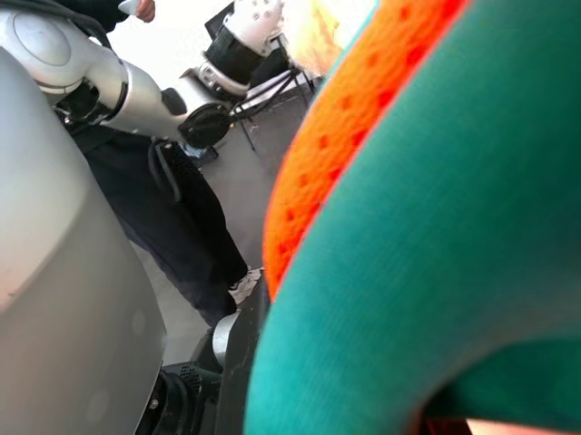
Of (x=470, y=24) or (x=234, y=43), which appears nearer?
(x=470, y=24)

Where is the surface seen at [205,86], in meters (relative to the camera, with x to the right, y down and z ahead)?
(-0.086, -0.140, 0.382)

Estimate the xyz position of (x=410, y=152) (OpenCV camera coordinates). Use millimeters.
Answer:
(17, -9, 47)

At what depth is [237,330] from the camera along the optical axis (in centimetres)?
8.0

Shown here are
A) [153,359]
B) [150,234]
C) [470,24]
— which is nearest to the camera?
[470,24]

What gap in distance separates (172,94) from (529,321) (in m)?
0.370

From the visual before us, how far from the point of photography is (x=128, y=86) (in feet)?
1.051

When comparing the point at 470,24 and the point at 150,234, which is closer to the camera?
the point at 470,24

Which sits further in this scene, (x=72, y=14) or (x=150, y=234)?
(x=150, y=234)

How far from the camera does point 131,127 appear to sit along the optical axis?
345 millimetres

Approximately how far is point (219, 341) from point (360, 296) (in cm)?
37.2

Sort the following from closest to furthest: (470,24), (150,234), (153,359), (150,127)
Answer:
(470,24), (153,359), (150,127), (150,234)

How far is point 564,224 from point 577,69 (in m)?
0.019

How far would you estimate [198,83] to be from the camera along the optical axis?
0.380 m

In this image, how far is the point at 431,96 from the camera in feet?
0.150

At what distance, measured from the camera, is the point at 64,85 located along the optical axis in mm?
277

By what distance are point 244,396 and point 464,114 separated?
56 millimetres

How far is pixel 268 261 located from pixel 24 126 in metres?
0.203

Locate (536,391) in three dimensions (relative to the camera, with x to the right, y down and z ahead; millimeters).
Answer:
(41, 29, 58)

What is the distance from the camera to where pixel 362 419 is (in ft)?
0.178

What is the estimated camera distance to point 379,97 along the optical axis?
50mm

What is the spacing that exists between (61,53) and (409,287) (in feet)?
1.046

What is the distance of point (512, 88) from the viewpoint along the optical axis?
0.141 ft
